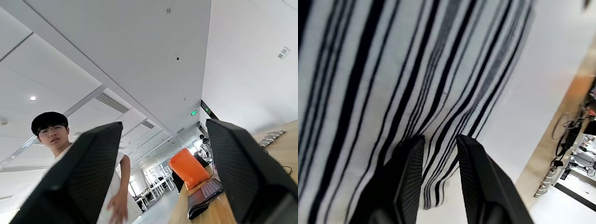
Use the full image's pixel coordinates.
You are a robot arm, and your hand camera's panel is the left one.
### How much distance separates the camera from the spot at pixel <34, 66>?
1. 43.5 centimeters
2. 75.6 centimeters
3. 228.6 centimeters
4. 131.5 centimeters
4

### How much distance separates the camera from the spot at pixel <97, 145>?
1. 14.6 centimeters
2. 6.9 centimeters
3. 30.6 centimeters
4. 3.3 centimeters
2

### How much distance separates the camera from the spot at pixel <72, 46>?
1. 204.5 centimeters
2. 340.5 centimeters
3. 122.8 centimeters
4. 73.8 centimeters
3

### How much distance separates the camera from the spot at pixel <41, 134>?
1. 101.5 centimeters
2. 213.3 centimeters
3. 147.1 centimeters
1

### How much distance separates the camera from the spot at pixel <97, 216>?
1. 4.8 centimeters
2. 6.8 centimeters
2

### How much distance separates the camera from the spot at pixel <19, 36>?
1. 179.5 centimeters
2. 290.5 centimeters
3. 110.9 centimeters
4. 68.5 centimeters
3

### How far are the spot at pixel <41, 134> and the spot at pixel <72, 46> from each other?
1. 77.6 centimeters
2. 153.2 centimeters
1

